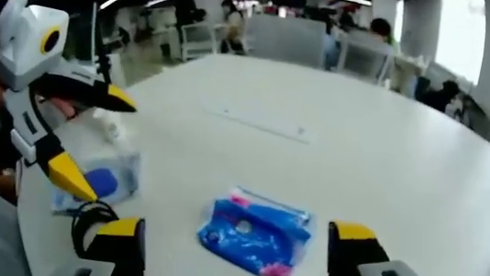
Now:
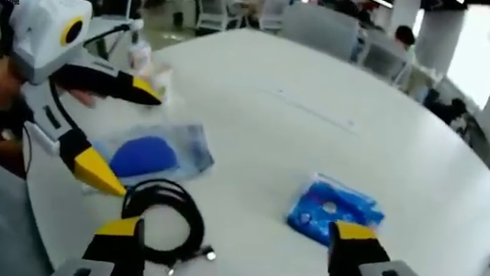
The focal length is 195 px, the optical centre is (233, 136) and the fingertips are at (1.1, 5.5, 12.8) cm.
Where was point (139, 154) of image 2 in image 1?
[91, 181]
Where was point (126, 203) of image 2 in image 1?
[74, 223]
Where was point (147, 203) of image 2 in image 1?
[90, 222]
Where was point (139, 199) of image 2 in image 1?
[84, 218]
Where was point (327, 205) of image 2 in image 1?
[240, 224]
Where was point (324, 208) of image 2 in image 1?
[237, 228]
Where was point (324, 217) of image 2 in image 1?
[238, 237]
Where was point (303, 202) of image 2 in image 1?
[214, 222]
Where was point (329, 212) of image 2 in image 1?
[242, 232]
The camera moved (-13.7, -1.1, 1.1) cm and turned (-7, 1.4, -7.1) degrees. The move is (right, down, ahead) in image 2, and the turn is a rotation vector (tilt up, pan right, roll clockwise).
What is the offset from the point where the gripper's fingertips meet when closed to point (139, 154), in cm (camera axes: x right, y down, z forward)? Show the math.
In image 1: (91, 181)
Lens distortion: too large to triangulate
Depth ~ 28.3 cm
Right of the camera ~ -15.0 cm
Down from the camera ~ 2.8 cm
Offset = (right, down, depth) - fingertips = (-15.0, 2.8, 28.3) - (1.1, 5.5, 12.8) = (-16.1, -2.7, 15.5) cm
Between the fingers? no
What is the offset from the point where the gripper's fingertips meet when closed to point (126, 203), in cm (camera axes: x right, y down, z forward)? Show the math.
In image 1: (74, 223)
Lens distortion: too large to triangulate
Depth ~ 21.6 cm
Right of the camera ~ -14.1 cm
Down from the camera ~ 8.8 cm
Offset = (right, down, depth) - fingertips = (-14.1, 8.8, 21.6) - (1.1, 5.5, 12.8) = (-15.2, 3.3, 8.8) cm
Between the fingers? no
